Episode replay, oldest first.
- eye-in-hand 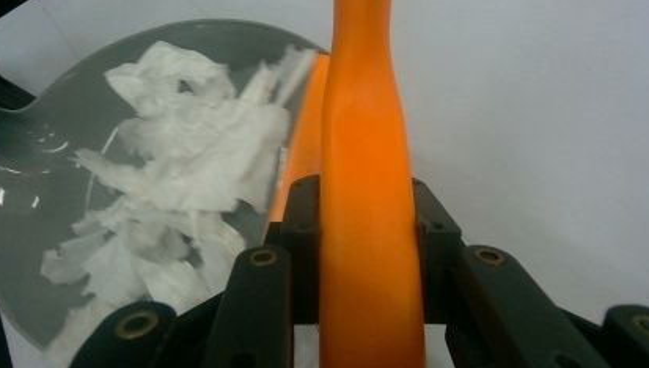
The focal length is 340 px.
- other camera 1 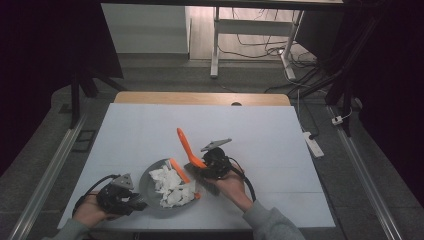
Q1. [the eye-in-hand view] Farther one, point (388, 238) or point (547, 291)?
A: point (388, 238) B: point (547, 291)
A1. B

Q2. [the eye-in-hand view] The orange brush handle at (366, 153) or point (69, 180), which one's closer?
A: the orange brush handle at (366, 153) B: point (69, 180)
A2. A

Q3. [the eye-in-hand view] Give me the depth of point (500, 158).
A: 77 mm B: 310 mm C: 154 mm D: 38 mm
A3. C

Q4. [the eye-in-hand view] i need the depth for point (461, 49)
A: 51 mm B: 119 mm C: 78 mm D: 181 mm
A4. D

